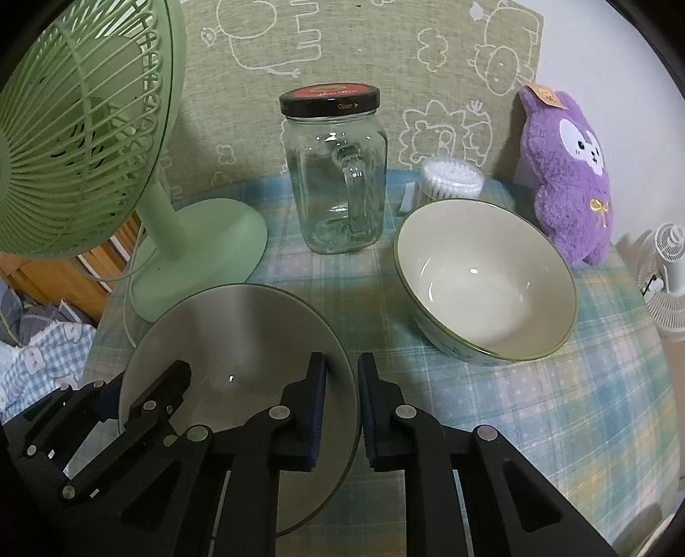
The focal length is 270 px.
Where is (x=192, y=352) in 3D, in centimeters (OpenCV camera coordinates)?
(-8.7, 4.2, 13.1)

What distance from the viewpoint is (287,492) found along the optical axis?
0.299ft

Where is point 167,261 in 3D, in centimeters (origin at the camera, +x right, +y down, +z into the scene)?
(-17.2, -1.9, 21.9)

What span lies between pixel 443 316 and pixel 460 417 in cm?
7.0

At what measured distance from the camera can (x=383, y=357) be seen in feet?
0.579

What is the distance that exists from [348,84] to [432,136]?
15.5 cm

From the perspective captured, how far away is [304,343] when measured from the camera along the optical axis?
4.90 inches

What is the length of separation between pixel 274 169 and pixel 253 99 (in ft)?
0.323

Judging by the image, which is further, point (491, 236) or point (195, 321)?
point (491, 236)

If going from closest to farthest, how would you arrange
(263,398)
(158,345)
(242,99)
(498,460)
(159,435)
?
(498,460) → (159,435) → (158,345) → (263,398) → (242,99)

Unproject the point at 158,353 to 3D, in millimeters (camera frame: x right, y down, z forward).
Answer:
(-103, 41, 118)

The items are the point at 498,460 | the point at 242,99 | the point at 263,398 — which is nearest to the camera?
the point at 498,460

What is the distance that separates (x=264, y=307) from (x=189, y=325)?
0.047 m

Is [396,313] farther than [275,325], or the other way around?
[396,313]

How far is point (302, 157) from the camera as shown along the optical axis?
0.167m

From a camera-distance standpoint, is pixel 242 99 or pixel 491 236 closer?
pixel 491 236

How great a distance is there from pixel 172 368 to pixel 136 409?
3.6cm

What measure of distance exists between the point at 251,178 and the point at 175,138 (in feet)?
0.403

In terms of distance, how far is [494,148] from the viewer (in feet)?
0.916

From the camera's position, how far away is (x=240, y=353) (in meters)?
0.143

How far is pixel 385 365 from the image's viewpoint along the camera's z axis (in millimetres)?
172

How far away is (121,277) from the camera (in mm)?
205

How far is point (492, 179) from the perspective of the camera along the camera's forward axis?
31.0cm
